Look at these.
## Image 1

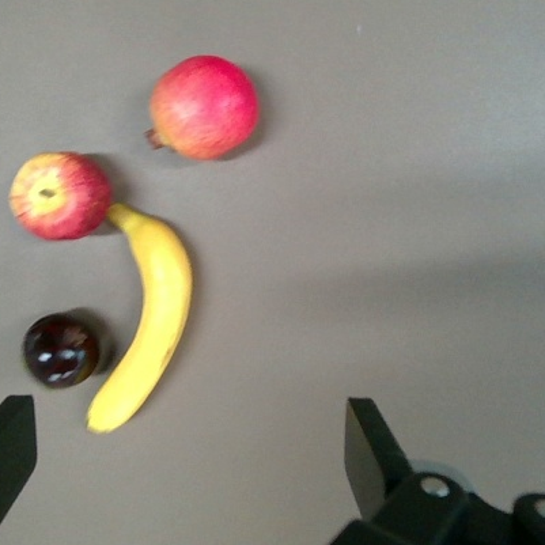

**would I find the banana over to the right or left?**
left

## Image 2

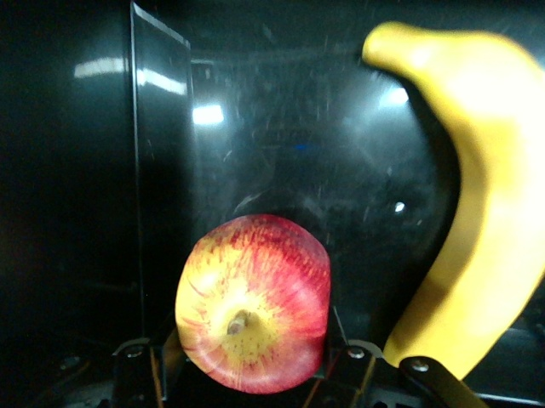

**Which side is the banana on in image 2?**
right

